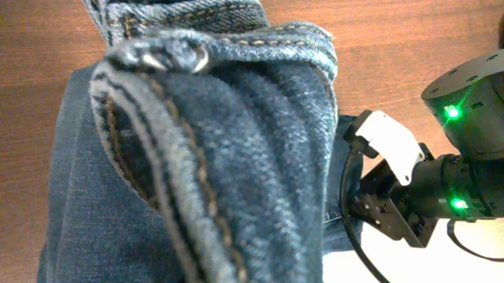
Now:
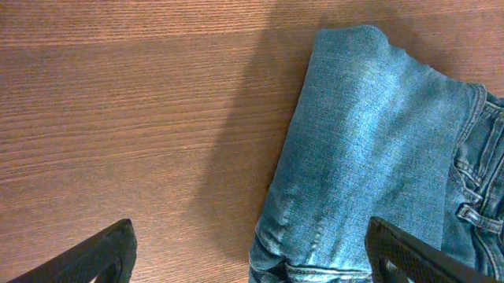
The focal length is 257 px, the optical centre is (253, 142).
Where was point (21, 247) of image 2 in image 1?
out of view
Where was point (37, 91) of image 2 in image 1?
out of view
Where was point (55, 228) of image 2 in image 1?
out of view
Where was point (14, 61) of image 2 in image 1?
out of view
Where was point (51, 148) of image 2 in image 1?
out of view
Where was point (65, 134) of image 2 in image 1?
out of view
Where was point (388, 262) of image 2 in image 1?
on the gripper
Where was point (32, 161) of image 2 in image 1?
out of view
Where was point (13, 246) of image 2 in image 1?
out of view
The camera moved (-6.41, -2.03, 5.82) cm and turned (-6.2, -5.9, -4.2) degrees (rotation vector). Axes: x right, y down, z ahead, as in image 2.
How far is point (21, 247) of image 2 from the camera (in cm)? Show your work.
Match in image 1: out of view, so can't triangulate
Estimated depth ~ 21.6 cm
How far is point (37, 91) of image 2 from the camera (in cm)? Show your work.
Match in image 1: out of view, so can't triangulate
Estimated depth ~ 20.9 cm
